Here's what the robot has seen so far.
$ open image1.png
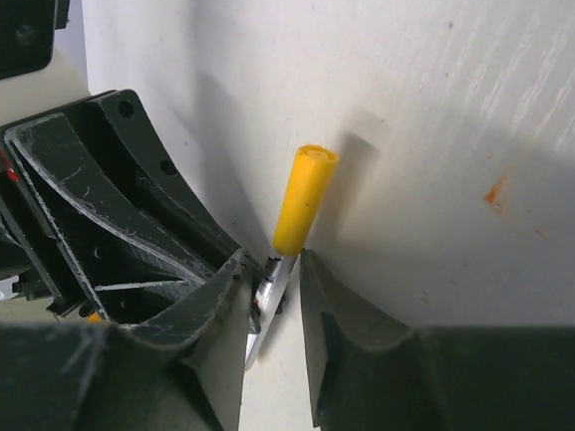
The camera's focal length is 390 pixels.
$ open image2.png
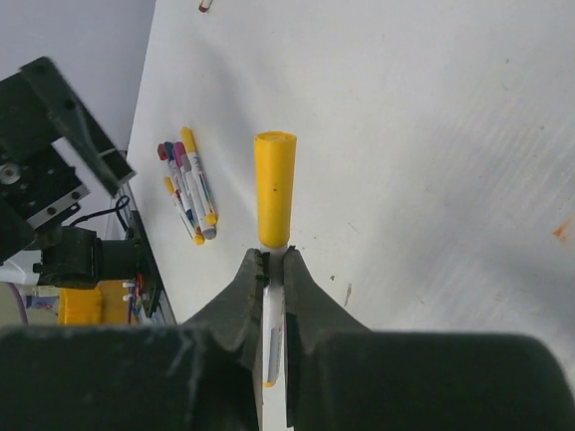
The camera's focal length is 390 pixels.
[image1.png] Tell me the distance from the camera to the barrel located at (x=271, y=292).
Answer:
14.9 centimeters
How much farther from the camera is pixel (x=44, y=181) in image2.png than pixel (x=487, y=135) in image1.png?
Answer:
19.1 centimeters
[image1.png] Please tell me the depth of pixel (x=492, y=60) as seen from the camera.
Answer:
8.2 centimeters
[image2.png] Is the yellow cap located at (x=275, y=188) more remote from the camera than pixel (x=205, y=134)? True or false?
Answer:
False
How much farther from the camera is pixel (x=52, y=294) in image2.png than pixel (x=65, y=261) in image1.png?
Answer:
196.0 centimeters
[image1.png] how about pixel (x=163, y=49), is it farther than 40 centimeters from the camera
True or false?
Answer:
False
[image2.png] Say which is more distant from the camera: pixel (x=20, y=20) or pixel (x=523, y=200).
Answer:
Pixel (x=20, y=20)
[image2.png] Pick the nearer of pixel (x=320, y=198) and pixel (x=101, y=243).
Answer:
Pixel (x=320, y=198)
